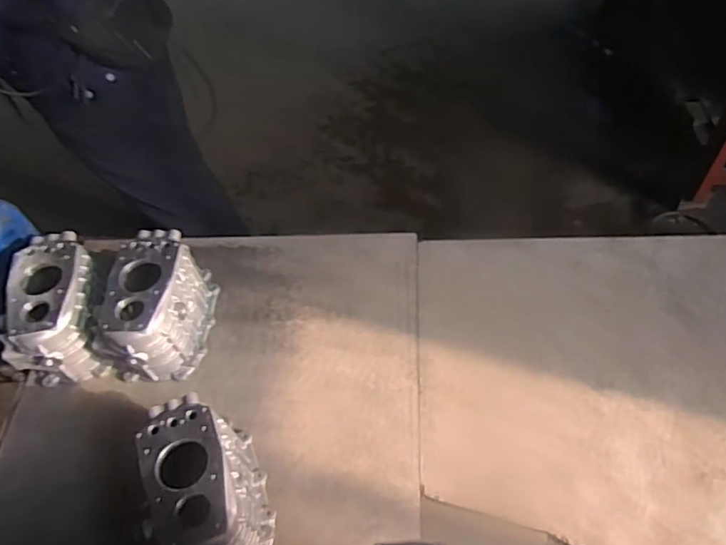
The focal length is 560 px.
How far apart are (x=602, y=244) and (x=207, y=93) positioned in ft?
4.511

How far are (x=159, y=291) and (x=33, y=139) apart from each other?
57.4 centimetres

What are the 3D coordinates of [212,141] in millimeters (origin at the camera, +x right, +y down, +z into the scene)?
(-515, -450, 2051)

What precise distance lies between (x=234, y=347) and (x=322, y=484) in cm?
35.5

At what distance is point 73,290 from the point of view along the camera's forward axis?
118.5 cm

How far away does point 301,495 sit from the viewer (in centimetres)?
99.8

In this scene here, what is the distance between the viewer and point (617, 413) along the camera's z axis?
100.8 centimetres

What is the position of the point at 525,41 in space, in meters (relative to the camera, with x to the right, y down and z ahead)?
(0.676, -0.948, 2.350)

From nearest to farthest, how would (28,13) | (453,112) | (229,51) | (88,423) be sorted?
(28,13), (88,423), (229,51), (453,112)

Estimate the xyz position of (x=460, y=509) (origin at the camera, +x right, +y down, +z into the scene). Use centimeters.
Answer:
(17.2, 41.9, 95.9)

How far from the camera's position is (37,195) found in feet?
4.892

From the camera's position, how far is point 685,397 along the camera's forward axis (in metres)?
1.025

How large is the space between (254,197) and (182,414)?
131.1 centimetres

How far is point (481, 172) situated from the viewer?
2.018 m

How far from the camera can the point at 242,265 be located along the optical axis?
1354 mm

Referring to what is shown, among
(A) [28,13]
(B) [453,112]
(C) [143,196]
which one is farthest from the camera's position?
(B) [453,112]

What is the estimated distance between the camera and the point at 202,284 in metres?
1.272

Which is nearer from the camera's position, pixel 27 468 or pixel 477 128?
pixel 27 468

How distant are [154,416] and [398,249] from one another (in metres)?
0.623

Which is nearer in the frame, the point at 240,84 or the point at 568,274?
the point at 568,274

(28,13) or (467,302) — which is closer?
(28,13)

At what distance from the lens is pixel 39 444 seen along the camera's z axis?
115.7cm

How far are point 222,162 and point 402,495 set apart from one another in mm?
1501
